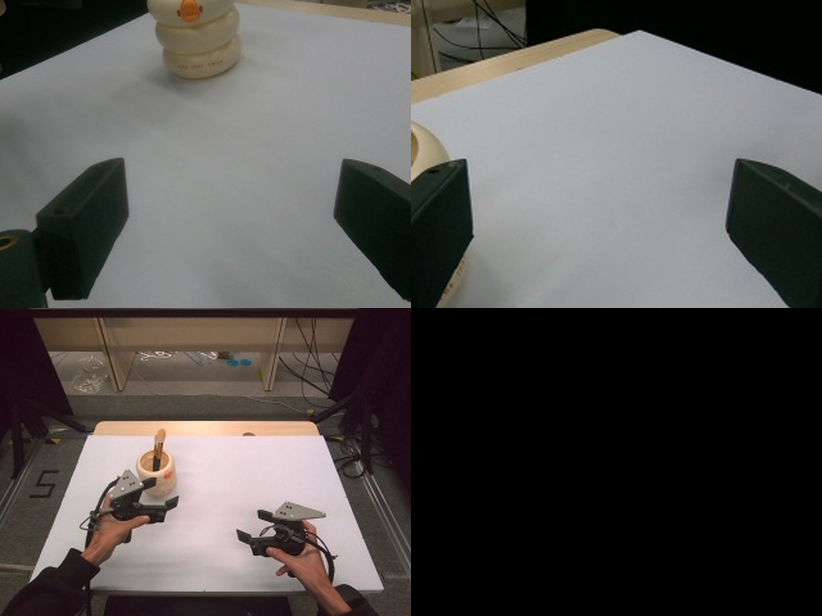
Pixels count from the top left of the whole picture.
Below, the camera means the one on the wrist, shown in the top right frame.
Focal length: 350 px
Estimate the real-world distance between the point at (x=649, y=101) and the point at (x=521, y=97). -> 162 mm
depth from camera for the point at (x=415, y=137) -> 174 mm
the depth at the point at (x=675, y=208)? -> 301 mm
How far into the scene is the point at (x=770, y=153), counting from the camera? -> 392 mm
Could you estimate how far the point at (x=519, y=65) is from the camera? -> 513 mm
